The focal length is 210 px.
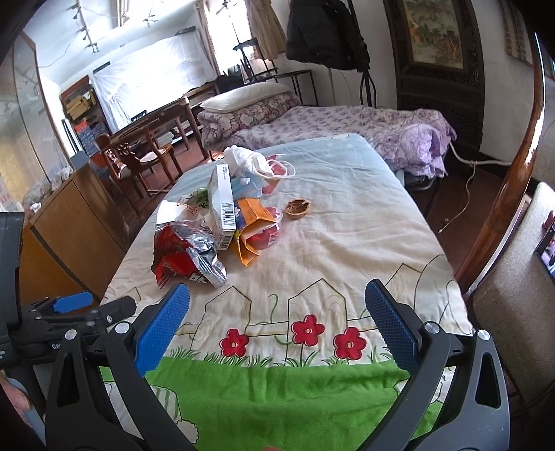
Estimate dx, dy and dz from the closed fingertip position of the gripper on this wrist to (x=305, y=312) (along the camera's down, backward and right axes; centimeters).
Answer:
(4.6, -5.4, 2.4)

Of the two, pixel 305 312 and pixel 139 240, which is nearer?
pixel 305 312

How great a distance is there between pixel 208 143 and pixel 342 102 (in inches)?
44.79

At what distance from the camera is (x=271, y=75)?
1.874m

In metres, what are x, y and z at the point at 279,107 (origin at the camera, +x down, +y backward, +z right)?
(-0.917, -1.541, 0.011)

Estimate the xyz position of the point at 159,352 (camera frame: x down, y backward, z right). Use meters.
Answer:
(0.055, -0.067, -0.050)

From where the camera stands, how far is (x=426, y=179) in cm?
59.5

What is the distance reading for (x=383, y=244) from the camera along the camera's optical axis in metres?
0.214

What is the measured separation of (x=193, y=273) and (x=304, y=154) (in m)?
0.313

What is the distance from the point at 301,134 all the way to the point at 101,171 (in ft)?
7.710

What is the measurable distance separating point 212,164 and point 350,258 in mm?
423

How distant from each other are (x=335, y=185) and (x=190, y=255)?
230 millimetres

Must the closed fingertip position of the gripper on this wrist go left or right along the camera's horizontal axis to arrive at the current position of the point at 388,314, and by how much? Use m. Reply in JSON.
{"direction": "right", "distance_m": 0.047}

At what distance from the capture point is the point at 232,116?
1.385 metres

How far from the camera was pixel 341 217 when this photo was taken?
0.867 ft

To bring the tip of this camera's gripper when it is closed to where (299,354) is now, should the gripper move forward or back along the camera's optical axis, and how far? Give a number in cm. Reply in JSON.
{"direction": "forward", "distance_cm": 2.4}

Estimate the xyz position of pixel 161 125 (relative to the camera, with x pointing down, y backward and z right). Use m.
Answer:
(-0.963, -1.759, -1.164)

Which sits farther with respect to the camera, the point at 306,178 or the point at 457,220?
the point at 457,220

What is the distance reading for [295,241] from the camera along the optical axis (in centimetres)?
25.4

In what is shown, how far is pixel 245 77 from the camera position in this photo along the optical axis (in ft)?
7.335

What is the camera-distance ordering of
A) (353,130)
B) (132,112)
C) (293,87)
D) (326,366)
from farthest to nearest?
1. (132,112)
2. (293,87)
3. (353,130)
4. (326,366)

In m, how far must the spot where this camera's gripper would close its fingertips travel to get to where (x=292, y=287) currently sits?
0.084

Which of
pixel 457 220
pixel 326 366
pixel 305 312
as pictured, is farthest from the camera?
pixel 457 220

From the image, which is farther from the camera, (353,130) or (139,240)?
(353,130)

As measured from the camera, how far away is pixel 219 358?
0.531 feet

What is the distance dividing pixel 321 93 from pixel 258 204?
73.76 inches

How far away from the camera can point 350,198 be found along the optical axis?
289 mm
